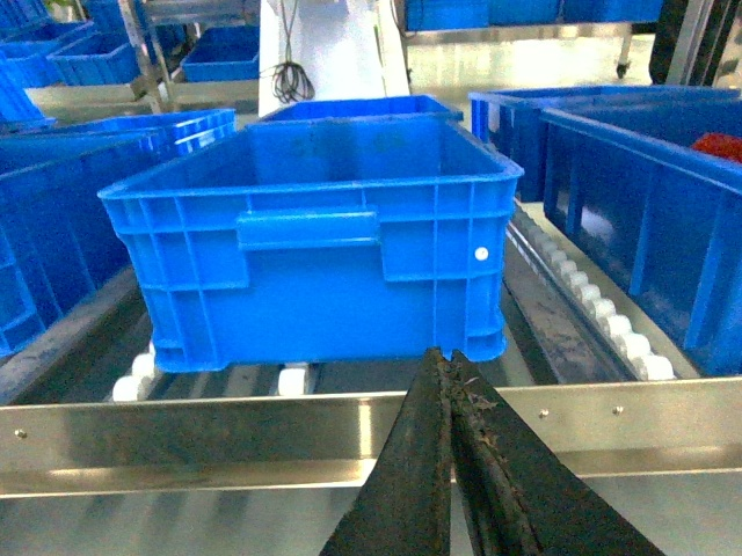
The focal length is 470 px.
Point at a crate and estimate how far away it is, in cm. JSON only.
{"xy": [322, 240], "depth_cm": 33.9}
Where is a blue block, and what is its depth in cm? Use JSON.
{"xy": [650, 205], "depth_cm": 45.0}
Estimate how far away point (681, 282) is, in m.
0.419
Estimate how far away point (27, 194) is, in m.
0.474
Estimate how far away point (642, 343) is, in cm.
43.5
